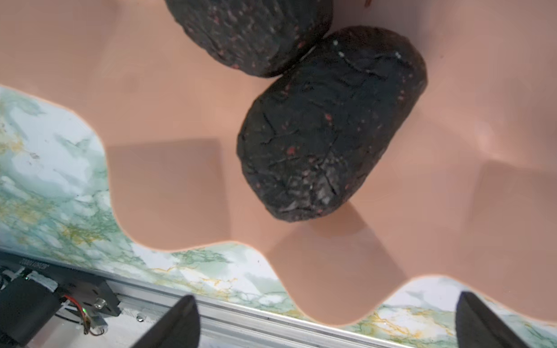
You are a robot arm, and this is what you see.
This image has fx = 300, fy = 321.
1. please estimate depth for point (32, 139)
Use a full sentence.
Point (32, 139) sits 28 centimeters from the camera.
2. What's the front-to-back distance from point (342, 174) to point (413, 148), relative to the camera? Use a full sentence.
Subtracting the depth of point (342, 174) from that of point (413, 148) gives 3 centimeters.
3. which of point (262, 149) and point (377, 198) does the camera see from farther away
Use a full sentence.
Of the two, point (262, 149) and point (377, 198), the farther is point (377, 198).
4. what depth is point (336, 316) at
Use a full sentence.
The camera depth at point (336, 316) is 14 centimeters.
